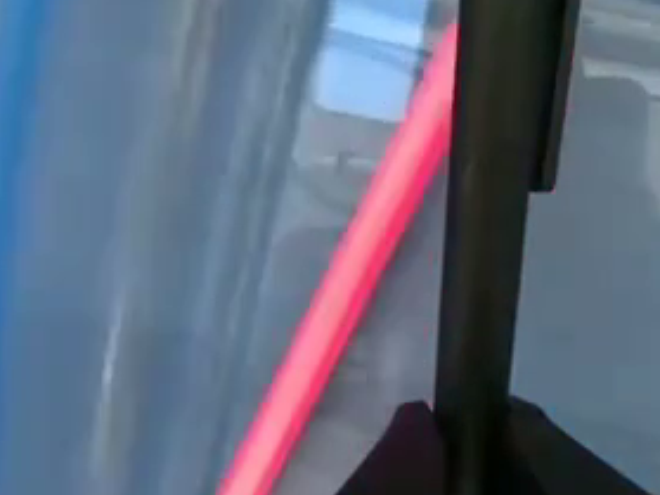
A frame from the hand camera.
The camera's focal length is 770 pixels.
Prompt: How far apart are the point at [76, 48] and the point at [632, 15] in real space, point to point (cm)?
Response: 8.8 cm

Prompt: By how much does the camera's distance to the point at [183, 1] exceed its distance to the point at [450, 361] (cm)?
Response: 3.7 cm

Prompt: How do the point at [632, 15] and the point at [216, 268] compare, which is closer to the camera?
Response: the point at [632, 15]

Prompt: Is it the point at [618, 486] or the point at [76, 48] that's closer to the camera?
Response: the point at [618, 486]

